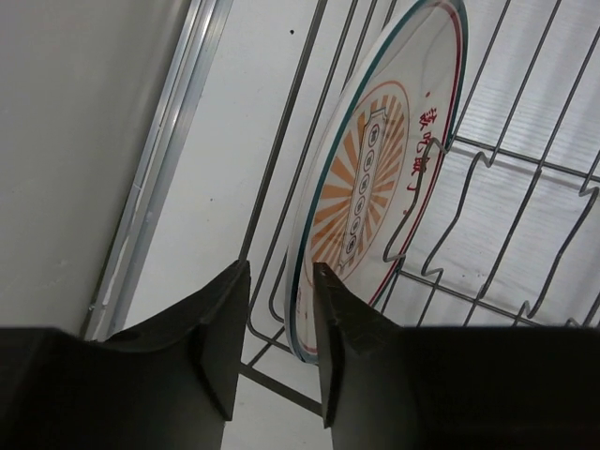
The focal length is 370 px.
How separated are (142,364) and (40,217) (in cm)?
35.2

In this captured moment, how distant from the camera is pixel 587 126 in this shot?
0.261 meters

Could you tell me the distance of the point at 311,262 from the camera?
0.182 meters

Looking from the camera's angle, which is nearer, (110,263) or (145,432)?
(145,432)

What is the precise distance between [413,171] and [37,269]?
36.7 cm

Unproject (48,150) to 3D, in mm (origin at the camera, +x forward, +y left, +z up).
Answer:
(314, 211, 67)

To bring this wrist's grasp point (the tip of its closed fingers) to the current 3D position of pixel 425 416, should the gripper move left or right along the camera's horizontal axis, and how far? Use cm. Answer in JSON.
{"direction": "right", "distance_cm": 1.9}

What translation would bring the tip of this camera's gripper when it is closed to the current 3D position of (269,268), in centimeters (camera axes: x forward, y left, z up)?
(19.6, 1.6, -2.1)

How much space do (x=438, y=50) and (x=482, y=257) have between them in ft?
0.555

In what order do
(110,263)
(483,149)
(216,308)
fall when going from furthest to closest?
(110,263) → (483,149) → (216,308)

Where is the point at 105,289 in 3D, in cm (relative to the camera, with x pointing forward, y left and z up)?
(43.8, 22.4, -7.3)

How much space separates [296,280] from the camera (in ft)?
0.420

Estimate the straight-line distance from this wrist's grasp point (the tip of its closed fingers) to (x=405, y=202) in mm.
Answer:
158

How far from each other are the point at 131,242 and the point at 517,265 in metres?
0.378

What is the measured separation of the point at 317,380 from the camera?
340 millimetres

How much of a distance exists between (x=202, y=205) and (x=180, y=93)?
0.383 feet

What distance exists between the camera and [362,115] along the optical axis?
0.552ft

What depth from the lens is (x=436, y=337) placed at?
41 millimetres

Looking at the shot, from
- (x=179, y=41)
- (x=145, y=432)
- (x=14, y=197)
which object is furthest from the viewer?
(x=179, y=41)

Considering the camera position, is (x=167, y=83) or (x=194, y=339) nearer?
(x=194, y=339)

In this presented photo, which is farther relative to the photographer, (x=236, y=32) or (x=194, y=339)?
(x=236, y=32)

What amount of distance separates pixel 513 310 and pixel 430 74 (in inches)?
7.71

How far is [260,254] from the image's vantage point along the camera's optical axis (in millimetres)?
346

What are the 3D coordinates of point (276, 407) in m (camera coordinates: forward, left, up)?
(0.355, 0.016, -0.173)

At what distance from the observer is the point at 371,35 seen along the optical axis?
0.981 feet

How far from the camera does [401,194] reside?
0.269 m

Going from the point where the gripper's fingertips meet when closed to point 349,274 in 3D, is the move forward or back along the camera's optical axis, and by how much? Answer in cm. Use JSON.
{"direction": "forward", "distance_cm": 9.4}
